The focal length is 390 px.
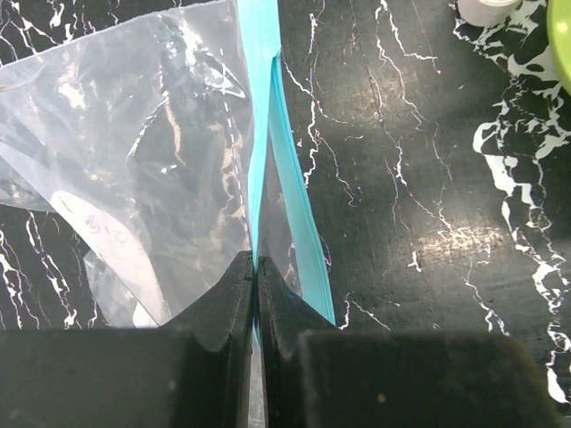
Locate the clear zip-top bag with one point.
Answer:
(122, 151)

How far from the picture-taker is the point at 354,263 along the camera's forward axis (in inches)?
11.89

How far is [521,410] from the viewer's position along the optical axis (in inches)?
1.19

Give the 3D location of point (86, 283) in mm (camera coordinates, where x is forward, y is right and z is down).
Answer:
(372, -200, 70)

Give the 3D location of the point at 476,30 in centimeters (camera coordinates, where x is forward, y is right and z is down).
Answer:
(25.8, 12.4, -11.9)

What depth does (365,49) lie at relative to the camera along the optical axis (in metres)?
0.276

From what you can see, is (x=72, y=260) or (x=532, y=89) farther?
(x=72, y=260)

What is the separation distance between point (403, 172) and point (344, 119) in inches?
2.27

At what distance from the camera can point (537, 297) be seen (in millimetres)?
274

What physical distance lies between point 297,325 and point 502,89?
0.818 feet

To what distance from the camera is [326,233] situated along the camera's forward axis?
30.4cm

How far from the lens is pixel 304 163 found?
299mm

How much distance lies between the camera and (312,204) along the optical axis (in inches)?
11.92

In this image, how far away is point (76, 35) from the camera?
0.330m

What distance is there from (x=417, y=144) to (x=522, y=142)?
0.064m

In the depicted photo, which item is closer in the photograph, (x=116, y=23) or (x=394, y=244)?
(x=394, y=244)

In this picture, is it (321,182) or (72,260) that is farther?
(72,260)

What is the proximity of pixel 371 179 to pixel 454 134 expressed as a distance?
0.063 m
